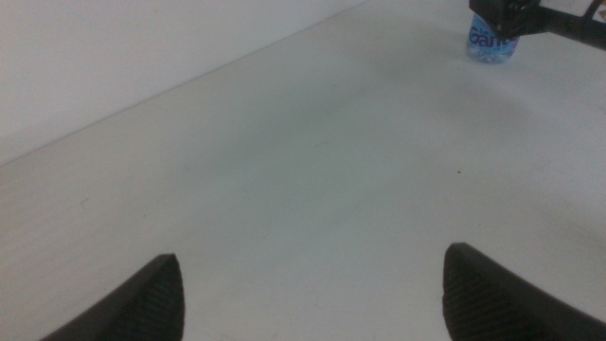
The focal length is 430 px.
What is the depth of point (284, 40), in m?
0.669
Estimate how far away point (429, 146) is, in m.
0.502
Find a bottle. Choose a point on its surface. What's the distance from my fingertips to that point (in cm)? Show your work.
Where the fingertips would meet: pixel (316, 282), depth ≈ 11.9 cm
Bottle: pixel (490, 44), depth ≈ 55.0 cm
Forward = object depth - fingertip depth = 55.0 - 11.9 = 43.1 cm
Right of the fingertips ≈ 23.7 cm
Down from the fingertips ≈ -19.1 cm
Distance = √(forward² + right² + down²) = √(43.1² + 23.7² + (-19.1)²) = 52.8 cm
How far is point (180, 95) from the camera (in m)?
0.596
